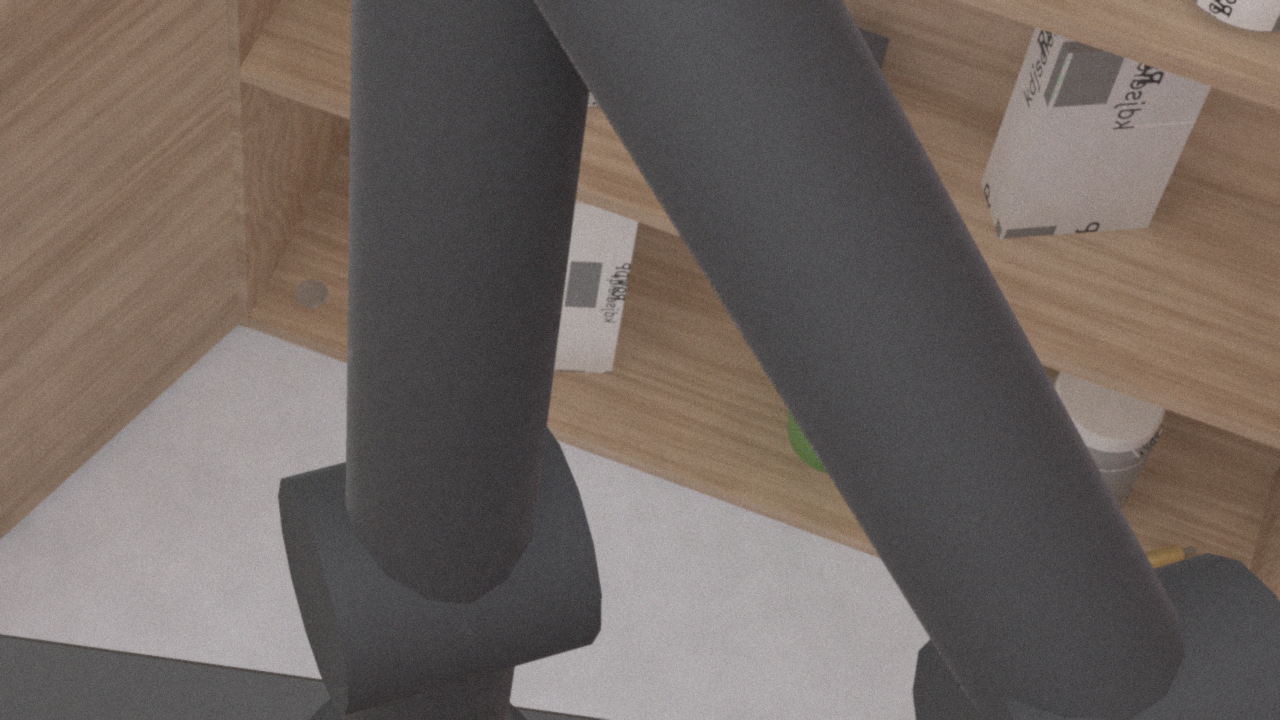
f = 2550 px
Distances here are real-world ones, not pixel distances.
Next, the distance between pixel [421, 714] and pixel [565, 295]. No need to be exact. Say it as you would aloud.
One hundred four centimetres
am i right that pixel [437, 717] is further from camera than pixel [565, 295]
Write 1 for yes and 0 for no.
0
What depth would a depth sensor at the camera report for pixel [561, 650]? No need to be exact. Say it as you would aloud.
Fifty-nine centimetres
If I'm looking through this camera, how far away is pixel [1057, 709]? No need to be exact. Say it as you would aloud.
Forty-seven centimetres
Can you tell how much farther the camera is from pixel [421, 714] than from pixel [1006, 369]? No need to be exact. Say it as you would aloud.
Seventeen centimetres
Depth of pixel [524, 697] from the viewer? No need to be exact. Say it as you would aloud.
One hundred fifty-nine centimetres
